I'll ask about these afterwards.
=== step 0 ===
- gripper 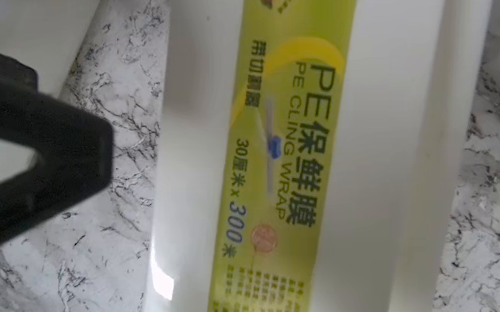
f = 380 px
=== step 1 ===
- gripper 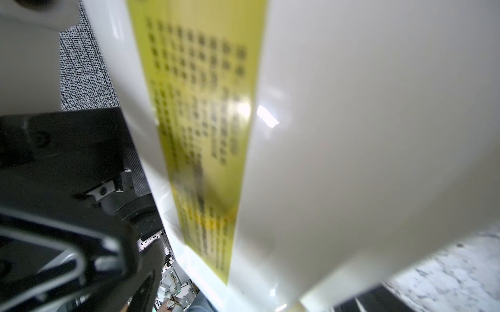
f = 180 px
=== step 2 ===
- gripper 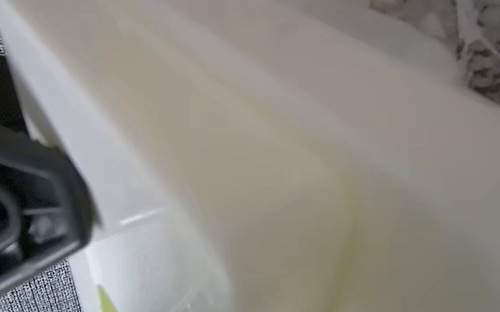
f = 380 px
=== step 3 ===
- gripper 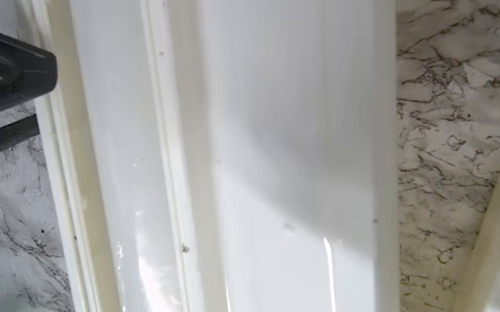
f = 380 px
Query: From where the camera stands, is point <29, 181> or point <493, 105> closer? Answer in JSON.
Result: {"value": "point <493, 105>"}
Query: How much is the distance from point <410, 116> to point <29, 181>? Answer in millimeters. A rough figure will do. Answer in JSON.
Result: {"value_mm": 303}
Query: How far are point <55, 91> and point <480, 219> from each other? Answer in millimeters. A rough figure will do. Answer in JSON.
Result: {"value_mm": 198}
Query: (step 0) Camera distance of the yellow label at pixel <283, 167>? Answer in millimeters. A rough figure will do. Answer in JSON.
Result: {"value_mm": 101}
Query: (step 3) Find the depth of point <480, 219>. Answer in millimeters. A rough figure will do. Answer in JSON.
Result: {"value_mm": 170}
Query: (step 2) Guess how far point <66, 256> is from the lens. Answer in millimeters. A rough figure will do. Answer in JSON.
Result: {"value_mm": 82}
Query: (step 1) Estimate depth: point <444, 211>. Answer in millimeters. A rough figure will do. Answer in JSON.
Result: {"value_mm": 41}
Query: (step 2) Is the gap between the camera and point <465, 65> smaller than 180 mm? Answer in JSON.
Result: {"value": true}
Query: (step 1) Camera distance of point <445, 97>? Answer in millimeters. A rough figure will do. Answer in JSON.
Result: {"value_mm": 33}
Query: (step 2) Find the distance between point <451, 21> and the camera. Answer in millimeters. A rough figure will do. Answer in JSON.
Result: {"value_mm": 94}
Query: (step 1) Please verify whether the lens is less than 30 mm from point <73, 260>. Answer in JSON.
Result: {"value": false}
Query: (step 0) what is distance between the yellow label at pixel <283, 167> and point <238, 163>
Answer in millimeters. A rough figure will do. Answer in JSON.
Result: {"value_mm": 12}
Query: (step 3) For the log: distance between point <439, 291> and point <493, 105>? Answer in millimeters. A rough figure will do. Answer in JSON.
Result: {"value_mm": 89}
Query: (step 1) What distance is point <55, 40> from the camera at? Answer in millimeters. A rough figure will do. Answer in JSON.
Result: {"value_mm": 86}
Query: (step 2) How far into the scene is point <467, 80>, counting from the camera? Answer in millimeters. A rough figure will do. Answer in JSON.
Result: {"value_mm": 93}
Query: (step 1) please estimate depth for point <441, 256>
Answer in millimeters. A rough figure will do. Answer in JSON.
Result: {"value_mm": 92}
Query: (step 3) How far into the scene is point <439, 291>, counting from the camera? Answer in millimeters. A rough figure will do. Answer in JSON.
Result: {"value_mm": 185}
